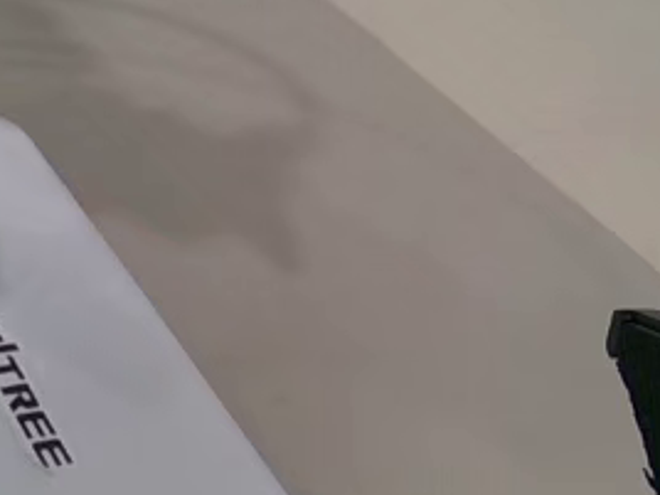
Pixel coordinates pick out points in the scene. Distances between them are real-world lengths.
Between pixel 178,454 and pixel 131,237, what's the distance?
Approx. 84 mm
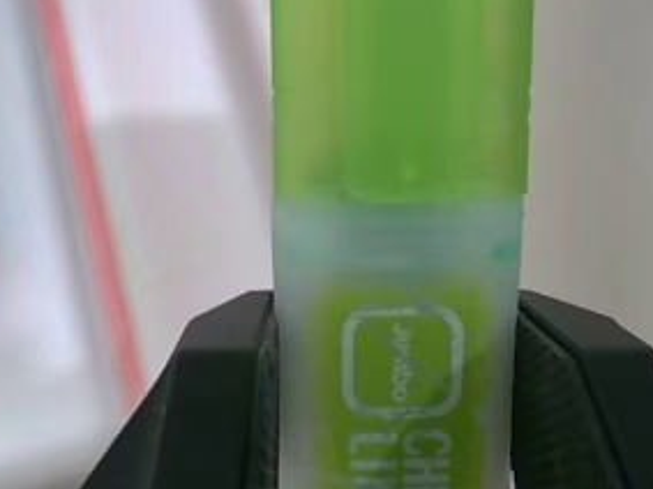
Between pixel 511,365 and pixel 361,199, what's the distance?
Approx. 23 mm
